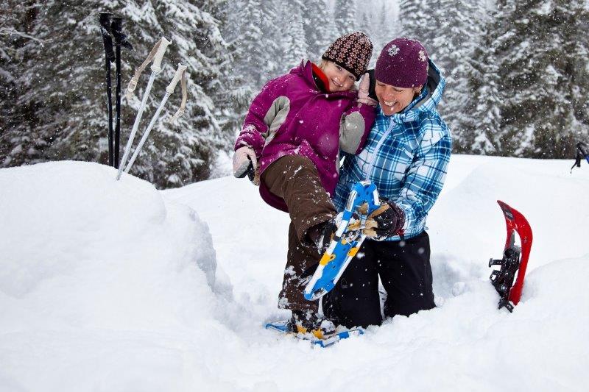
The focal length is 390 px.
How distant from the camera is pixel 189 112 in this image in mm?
12312

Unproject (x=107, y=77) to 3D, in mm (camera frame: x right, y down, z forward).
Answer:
(-1630, -1035, 3410)

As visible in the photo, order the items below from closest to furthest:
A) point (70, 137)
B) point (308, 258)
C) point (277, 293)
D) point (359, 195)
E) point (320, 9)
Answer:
point (359, 195)
point (308, 258)
point (277, 293)
point (70, 137)
point (320, 9)

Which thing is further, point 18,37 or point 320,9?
point 320,9

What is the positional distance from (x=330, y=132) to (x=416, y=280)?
1.22m

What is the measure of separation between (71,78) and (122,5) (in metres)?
2.33

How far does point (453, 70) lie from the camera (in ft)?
65.2

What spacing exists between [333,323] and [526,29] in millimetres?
17342

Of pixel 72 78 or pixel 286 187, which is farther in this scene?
pixel 72 78

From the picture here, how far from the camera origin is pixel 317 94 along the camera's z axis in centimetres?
279

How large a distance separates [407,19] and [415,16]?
0.55m

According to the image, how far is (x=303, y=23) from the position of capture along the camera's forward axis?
32562mm

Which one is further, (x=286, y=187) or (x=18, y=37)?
(x=18, y=37)

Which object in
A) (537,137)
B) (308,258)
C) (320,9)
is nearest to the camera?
(308,258)

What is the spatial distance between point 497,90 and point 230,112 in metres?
11.6

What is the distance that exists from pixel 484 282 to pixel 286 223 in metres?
3.50

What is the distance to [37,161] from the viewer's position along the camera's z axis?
1119cm

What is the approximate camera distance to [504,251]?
228cm

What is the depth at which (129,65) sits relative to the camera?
9984mm

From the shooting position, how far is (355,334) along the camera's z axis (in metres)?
2.33

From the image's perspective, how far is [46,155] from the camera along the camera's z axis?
11.0m

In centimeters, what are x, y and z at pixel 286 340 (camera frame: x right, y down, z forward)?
(-5, 87, 235)

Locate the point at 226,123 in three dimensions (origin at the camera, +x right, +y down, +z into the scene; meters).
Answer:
(-2.90, -3.07, 16.64)
